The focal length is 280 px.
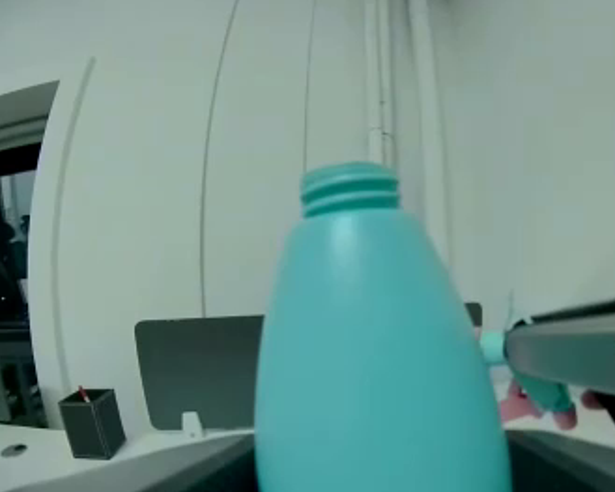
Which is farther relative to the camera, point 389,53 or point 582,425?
point 389,53

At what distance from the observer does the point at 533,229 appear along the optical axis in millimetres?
656

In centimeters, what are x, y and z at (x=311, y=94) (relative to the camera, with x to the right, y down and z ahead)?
(-0.3, -51.4, 93.7)

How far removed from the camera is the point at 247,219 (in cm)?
85.1

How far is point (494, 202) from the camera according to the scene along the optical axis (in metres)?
0.822

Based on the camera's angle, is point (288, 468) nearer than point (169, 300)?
Yes

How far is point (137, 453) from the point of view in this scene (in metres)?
0.439

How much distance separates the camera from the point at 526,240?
0.681 meters

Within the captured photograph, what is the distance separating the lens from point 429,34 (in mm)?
980

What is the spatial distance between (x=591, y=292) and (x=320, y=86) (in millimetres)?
1036

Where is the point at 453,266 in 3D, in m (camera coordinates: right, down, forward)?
(0.500, 0.061, 0.886)

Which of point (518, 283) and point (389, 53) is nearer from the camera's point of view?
point (518, 283)

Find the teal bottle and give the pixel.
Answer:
[384, 433]

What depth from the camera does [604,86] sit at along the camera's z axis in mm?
440

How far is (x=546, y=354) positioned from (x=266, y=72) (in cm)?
107.8

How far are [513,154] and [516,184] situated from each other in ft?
0.351

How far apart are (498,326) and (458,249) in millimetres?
304

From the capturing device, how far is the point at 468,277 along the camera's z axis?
887 millimetres
